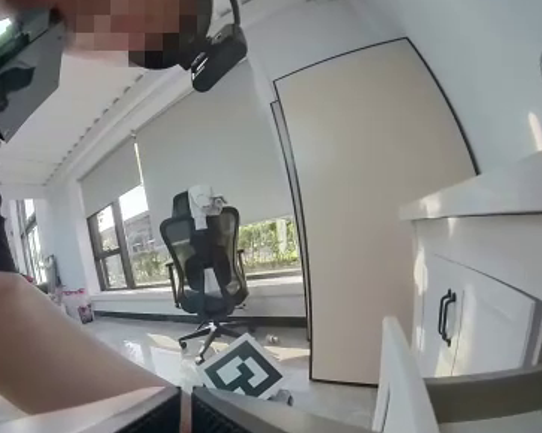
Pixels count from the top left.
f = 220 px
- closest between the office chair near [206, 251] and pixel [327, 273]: Pixel [327, 273]
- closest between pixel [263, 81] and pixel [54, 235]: Pixel [263, 81]
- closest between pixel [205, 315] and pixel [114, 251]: Pixel [205, 315]
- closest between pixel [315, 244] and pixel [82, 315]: Pixel [315, 244]
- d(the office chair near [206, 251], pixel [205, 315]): 0.47 m
